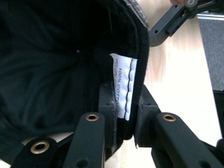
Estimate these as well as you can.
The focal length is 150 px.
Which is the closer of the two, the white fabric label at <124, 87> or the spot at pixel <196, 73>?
The nearer one is the white fabric label at <124, 87>.

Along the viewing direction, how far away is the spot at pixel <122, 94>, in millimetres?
83 mm.

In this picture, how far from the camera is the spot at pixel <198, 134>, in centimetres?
The depth is 16.9 cm.

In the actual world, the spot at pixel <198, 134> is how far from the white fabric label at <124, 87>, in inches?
About 5.4 in, straight-line.

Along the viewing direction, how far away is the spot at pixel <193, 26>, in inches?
About 9.4 in.

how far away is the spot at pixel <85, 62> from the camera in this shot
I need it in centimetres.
The spot at pixel <85, 62> sits about 19.7 cm away.

